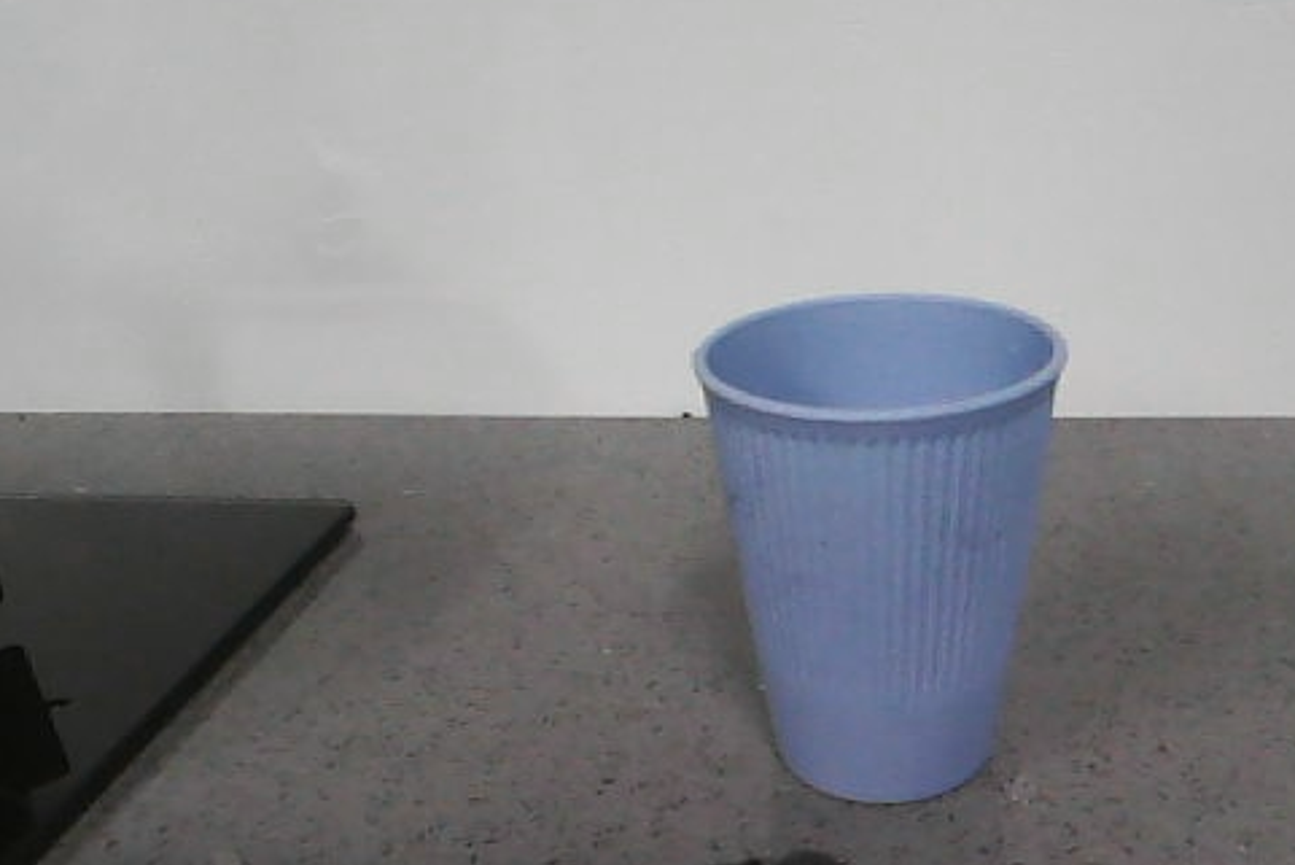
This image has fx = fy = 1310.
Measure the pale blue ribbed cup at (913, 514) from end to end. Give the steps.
Actual size: about 12.1 cm
Opposite edges: (867, 296), (969, 776)
Size in the image = sqrt((969 - 867)^2 + (776 - 296)^2) = 491 px
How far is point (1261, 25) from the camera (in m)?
0.450
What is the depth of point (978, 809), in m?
0.318
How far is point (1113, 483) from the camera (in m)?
0.475
